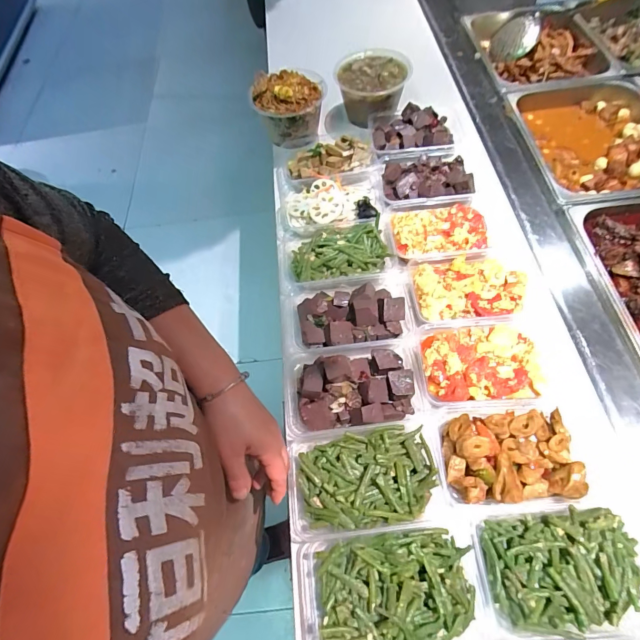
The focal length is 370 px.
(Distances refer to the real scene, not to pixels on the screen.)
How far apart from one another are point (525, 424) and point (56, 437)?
1.448 feet

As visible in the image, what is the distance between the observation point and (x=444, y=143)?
2.225 ft

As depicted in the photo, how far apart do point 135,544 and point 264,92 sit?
0.715m

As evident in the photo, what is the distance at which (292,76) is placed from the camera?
0.679 metres

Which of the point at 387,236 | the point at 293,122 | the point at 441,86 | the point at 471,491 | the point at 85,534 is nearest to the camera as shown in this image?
the point at 85,534

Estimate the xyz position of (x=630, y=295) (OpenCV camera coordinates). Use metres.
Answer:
(0.464, -0.035, 0.554)

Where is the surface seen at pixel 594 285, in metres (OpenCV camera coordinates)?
(0.400, -0.050, 0.541)

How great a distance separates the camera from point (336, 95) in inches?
30.47

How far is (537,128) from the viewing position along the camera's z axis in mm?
799

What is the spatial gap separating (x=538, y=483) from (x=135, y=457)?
15.91 inches

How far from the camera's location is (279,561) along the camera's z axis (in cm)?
109.8

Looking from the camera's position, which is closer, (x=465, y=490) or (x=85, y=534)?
(x=85, y=534)

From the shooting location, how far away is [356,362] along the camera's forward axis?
0.499 meters

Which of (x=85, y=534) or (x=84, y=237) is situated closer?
(x=85, y=534)

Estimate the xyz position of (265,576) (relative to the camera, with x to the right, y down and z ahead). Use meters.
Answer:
(-0.162, 0.767, 1.093)

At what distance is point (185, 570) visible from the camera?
0.679 feet

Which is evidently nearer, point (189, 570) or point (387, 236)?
point (189, 570)

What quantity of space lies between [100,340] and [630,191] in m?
0.820

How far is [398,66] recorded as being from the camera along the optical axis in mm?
729

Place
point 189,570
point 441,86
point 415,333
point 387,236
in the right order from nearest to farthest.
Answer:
1. point 189,570
2. point 415,333
3. point 387,236
4. point 441,86

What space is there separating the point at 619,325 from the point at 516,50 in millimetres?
752

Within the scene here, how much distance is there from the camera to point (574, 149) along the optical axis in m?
0.766

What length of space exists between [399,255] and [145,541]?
0.470 m
